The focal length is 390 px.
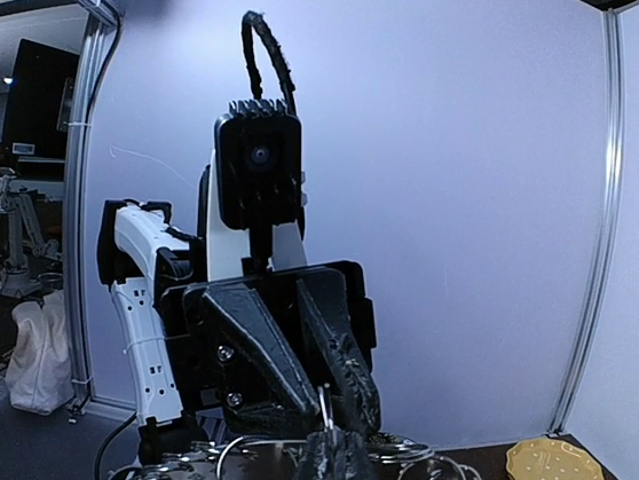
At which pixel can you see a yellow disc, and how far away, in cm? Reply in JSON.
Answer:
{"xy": [553, 470], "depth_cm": 52.8}

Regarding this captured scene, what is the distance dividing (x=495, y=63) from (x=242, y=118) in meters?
0.631

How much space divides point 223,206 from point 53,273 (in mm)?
1225

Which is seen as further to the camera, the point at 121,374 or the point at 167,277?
the point at 121,374

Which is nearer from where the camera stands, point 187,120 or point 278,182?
point 278,182

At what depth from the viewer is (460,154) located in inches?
24.65

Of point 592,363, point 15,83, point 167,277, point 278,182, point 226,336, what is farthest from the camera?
point 592,363

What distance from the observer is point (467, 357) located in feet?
2.241

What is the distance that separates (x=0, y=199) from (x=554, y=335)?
412.7cm

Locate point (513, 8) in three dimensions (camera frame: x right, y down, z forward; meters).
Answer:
(0.366, -0.441, 0.585)

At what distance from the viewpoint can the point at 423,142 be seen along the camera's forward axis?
620 millimetres

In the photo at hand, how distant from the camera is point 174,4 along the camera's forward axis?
1.819ft

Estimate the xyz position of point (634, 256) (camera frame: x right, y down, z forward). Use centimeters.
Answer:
(60.5, 3.1, 57.5)

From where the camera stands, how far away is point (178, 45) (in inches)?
22.35

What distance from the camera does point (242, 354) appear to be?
13.8cm

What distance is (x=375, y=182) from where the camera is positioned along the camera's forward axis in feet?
2.053

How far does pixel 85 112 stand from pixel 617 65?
1.041 metres

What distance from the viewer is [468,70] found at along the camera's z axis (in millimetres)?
603
